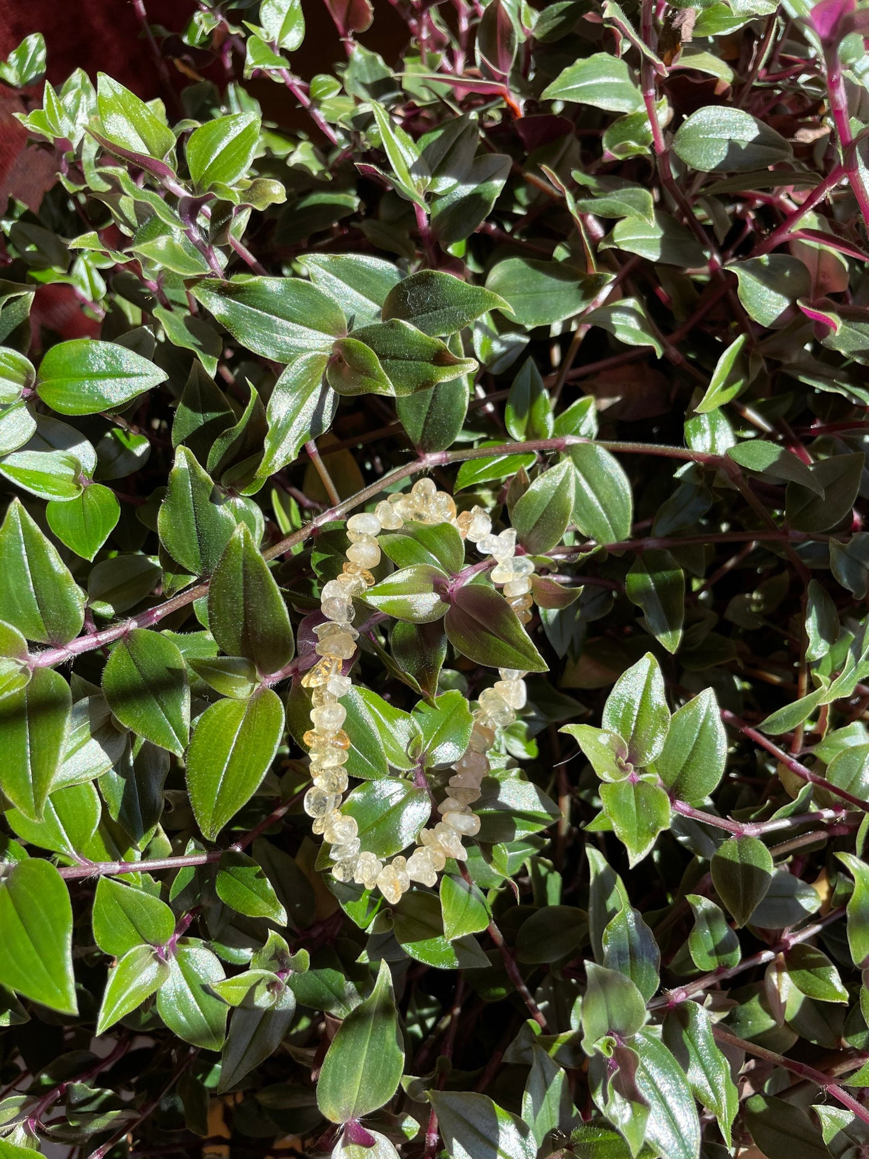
The depth of the elastic beaded bracelet is 20 centimeters.
The image puts the green leaf at column 363, row 1057 at a depth of 22 centimeters.
The range from the camera to the spot at column 867, row 579 is 25 centimeters.
A straight line from the spot at column 152, row 667 to the elastic beaded bracelet at column 340, row 684 would be 3 centimeters long.
